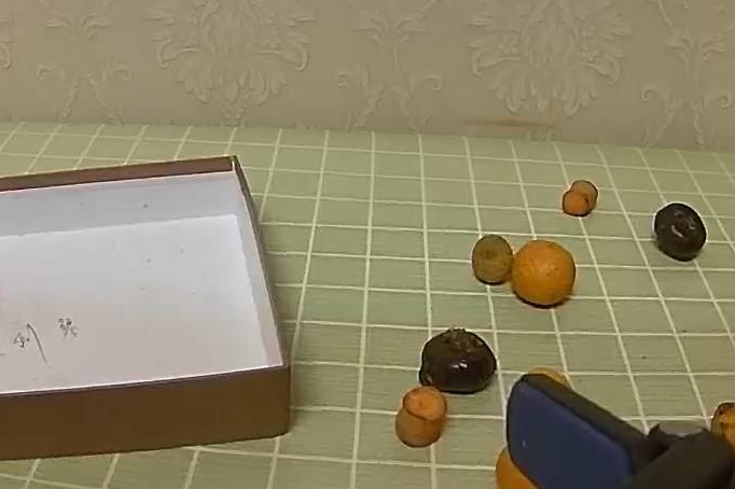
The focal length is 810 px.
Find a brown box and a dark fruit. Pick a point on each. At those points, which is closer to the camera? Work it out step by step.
Brown box: at (110, 312), depth ≈ 46.6 cm
Dark fruit: at (458, 361), depth ≈ 39.5 cm
Comparison: 39.5 < 46.6
Answer: dark fruit
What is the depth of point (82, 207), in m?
0.536
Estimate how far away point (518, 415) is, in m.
0.132
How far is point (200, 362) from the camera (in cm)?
42.7
